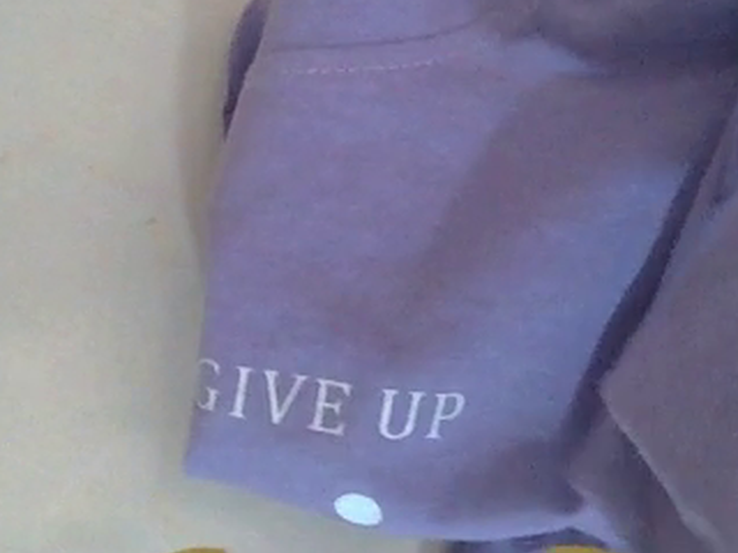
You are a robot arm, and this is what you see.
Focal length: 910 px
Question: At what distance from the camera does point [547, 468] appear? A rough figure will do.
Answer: Approx. 20 centimetres

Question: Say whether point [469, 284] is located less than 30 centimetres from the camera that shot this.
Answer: Yes

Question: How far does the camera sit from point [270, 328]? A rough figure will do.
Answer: Approx. 20 centimetres

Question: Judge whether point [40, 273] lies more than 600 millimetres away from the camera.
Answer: No

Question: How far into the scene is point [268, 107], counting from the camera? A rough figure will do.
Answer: Approx. 20 centimetres

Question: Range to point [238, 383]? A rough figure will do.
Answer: Approx. 20 centimetres

